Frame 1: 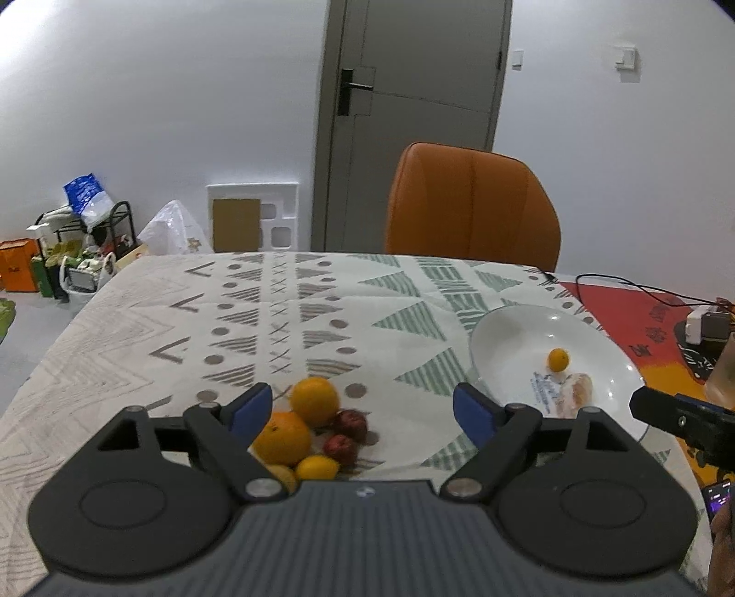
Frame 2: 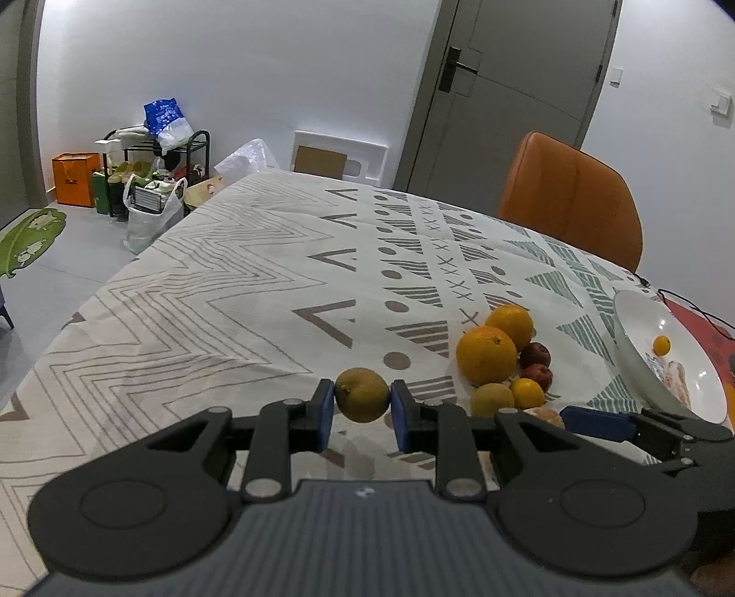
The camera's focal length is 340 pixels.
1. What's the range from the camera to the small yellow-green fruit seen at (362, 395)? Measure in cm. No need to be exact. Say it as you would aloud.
Fourteen centimetres.
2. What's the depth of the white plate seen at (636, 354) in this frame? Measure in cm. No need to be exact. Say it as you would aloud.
Twenty-three centimetres.
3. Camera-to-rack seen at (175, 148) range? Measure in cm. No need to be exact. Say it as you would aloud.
One hundred thirty-eight centimetres.
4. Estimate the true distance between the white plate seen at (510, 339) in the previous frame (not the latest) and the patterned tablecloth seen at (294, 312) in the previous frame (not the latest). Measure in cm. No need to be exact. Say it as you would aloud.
Twenty-four centimetres.
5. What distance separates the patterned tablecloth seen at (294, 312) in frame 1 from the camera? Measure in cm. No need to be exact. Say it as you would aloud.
Thirty-seven centimetres.
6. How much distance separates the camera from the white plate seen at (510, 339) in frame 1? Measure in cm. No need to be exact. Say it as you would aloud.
Thirty-four centimetres.
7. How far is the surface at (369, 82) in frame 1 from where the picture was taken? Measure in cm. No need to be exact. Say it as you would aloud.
One hundred thirty-three centimetres.
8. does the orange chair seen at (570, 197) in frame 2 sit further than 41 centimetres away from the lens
Yep.
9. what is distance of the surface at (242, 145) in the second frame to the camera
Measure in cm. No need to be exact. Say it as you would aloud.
One hundred fifty-four centimetres.
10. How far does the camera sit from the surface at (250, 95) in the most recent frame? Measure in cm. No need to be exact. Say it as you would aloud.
One hundred thirty-eight centimetres.
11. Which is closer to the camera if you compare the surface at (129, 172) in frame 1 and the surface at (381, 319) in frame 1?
The surface at (381, 319) in frame 1.
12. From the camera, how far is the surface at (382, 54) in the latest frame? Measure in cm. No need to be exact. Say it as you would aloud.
One hundred twenty-four centimetres.
